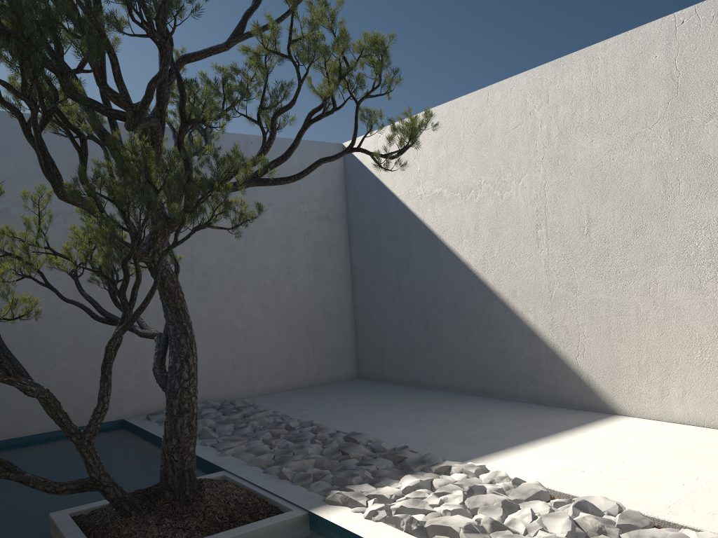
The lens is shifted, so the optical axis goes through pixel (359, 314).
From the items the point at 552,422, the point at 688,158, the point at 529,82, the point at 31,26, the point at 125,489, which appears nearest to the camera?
the point at 31,26

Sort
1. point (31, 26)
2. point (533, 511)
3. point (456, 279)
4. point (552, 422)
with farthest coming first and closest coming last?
point (456, 279) > point (552, 422) > point (533, 511) > point (31, 26)

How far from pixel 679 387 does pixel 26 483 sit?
13.1ft

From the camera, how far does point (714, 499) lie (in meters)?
2.88

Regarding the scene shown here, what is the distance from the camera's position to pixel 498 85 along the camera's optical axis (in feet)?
17.4

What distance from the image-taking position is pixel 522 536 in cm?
250

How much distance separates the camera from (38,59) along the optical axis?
2.04 meters

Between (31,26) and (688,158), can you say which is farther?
(688,158)

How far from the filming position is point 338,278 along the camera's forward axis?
718 cm

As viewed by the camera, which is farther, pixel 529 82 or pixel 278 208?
pixel 278 208

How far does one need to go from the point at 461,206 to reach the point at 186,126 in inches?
140

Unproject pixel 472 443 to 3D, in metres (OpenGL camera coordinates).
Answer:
(0.75, -0.86, -4.11)

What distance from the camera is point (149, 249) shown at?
302 cm

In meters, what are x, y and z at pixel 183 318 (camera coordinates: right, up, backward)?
(-0.89, -0.02, -3.14)

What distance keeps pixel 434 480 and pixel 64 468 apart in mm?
2681

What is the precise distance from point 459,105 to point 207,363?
11.4 feet

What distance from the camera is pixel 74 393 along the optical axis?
18.1 feet

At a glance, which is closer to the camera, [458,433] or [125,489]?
[125,489]

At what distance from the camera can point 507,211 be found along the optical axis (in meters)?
5.34

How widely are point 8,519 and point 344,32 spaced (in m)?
3.05

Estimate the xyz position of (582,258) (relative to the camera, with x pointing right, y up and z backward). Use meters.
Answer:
(1.72, 0.43, -4.79)

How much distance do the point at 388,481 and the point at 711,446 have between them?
197 centimetres

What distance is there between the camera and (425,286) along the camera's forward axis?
20.5 ft
